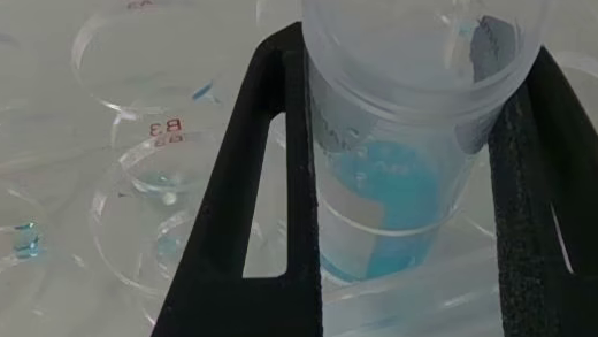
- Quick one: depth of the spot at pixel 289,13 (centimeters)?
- about 27 centimeters
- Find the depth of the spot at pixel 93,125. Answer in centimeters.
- about 24 centimeters
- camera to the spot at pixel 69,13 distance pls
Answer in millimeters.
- about 266 millimeters
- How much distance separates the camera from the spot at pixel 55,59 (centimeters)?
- about 25 centimeters
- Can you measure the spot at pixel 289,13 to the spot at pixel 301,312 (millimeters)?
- about 201 millimeters
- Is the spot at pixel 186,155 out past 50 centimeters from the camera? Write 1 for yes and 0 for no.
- 0
